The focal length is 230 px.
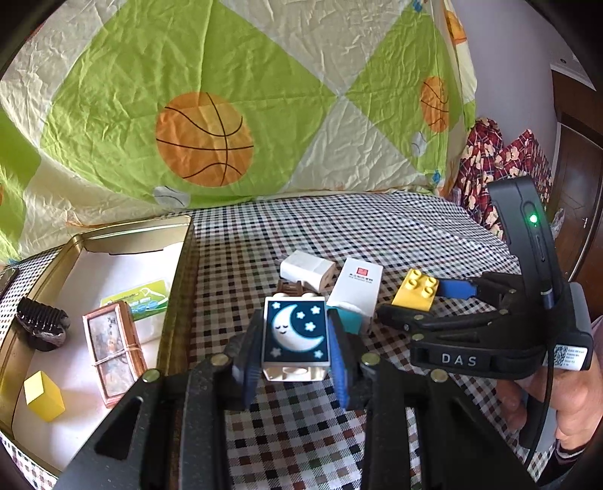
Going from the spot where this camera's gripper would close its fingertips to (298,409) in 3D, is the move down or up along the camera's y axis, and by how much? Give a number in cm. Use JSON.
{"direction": "down", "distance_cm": 6.8}

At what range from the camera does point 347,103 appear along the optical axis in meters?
0.349

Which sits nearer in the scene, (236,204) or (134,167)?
(134,167)

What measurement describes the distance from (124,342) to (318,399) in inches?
5.51

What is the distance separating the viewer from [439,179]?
0.528 meters

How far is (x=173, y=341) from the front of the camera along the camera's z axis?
12.8 centimetres

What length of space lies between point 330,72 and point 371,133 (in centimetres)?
15.3

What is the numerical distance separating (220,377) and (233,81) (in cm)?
36.6

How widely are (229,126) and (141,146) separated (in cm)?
14.1

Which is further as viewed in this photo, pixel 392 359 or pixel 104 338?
pixel 392 359

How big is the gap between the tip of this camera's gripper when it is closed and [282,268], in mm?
111

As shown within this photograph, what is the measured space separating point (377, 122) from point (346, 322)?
42.0 cm

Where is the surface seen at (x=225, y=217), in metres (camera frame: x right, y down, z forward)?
(-0.114, -0.066, 0.363)

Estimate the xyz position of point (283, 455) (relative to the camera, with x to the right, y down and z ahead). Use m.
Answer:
(-0.007, 0.120, 0.102)

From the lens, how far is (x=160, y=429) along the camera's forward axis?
0.154 ft

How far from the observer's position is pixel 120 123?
0.721ft

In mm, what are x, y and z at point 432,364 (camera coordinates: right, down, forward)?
(80, 62, 106)

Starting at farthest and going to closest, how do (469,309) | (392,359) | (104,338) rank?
(469,309) → (392,359) → (104,338)

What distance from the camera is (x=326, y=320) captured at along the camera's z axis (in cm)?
10.9

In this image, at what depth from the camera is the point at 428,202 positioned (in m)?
0.460

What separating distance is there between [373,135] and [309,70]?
19.0cm

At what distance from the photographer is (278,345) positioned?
0.100m

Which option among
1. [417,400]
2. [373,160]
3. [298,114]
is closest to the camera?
[417,400]

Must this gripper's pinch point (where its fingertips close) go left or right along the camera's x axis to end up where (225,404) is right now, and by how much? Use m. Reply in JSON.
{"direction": "left", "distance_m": 0.024}

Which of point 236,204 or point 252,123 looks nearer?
point 252,123

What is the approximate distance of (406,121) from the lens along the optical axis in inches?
16.31

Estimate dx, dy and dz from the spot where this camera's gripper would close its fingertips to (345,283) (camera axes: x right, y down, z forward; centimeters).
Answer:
(4.7, -1.1, 7.6)
